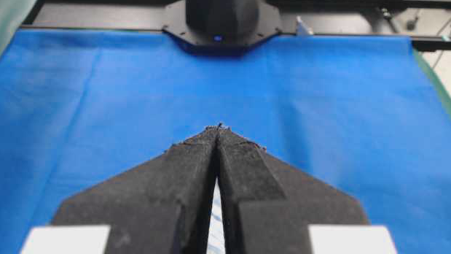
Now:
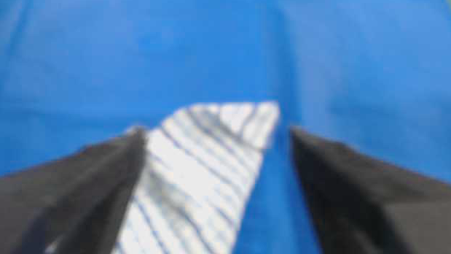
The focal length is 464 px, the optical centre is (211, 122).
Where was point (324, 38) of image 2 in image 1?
[331, 128]
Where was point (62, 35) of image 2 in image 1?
[106, 124]
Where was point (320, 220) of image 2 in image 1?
on the gripper
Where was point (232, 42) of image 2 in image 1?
[250, 131]
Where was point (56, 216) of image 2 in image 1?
on the gripper
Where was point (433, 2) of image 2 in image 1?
[427, 101]
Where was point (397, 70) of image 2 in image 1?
[396, 154]
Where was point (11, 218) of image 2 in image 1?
on the gripper
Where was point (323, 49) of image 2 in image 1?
[329, 138]
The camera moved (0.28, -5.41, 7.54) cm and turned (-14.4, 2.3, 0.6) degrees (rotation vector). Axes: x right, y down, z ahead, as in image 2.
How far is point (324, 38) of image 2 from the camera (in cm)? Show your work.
Same point in image 1: (331, 128)
Lens distortion: small
Corrected for the turn = (331, 128) rotated by (14.4, -2.3, -0.6) degrees = (314, 9)
Shift in y = 9 - 38 = -29 px
Pixels from centre = 9 - 122 = -113 px
Depth = (focal length * move down - pixels from centre * move ahead) / shift = (464 * (-5.41) - (-113) * 7.54) / (-29) = (-2510.24 - (-852.02)) / (-29) = -1658.22 / (-29) = 57.2 cm
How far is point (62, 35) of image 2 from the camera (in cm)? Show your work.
Same point in image 1: (106, 124)
Lens distortion: small
Corrected for the turn = (106, 124) rotated by (14.4, -2.3, -0.6) degrees = (82, 6)
Shift in y = 6 - 35 = -29 px
Pixels from centre = 6 - 122 = -116 px
Depth = (focal length * move down - pixels from centre * move ahead) / shift = (464 * (-5.41) - (-116) * 7.54) / (-29) = (-2510.24 - (-874.64)) / (-29) = -1635.6 / (-29) = 56.4 cm
